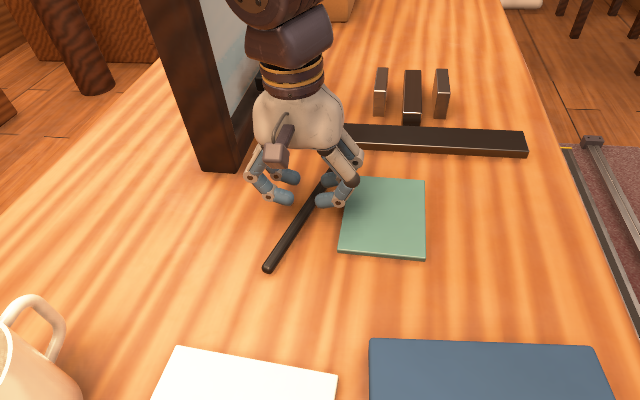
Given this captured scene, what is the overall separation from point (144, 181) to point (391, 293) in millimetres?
385

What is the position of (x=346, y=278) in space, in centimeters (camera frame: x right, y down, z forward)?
(2.9, 8.6, 42.6)

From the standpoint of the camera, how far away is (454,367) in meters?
0.325

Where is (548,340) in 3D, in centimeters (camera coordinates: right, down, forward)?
(21.3, 13.1, 36.4)

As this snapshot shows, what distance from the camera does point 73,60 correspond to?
2104mm

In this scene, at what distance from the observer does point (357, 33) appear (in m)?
0.885

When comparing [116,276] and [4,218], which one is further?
[4,218]

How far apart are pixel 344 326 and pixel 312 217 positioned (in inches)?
5.99

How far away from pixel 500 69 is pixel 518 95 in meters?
0.094

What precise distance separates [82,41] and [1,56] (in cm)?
120.1

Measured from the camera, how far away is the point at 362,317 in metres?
0.393

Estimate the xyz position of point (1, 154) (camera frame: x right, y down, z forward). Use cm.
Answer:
(-155.1, -22.2, 189.9)

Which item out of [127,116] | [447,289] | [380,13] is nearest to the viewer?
[447,289]

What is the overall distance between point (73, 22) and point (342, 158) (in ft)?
7.313

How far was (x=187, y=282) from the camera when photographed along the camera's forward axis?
43.6cm

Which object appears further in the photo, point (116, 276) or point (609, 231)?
point (609, 231)

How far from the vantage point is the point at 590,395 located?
30.4cm

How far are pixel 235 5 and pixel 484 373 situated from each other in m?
0.359

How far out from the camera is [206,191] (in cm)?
54.1

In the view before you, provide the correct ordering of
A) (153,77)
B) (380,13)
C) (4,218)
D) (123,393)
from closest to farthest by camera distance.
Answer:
(123,393)
(4,218)
(153,77)
(380,13)

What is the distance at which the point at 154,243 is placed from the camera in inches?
18.90

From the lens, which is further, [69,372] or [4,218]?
[4,218]

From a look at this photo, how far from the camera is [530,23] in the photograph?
2.574m
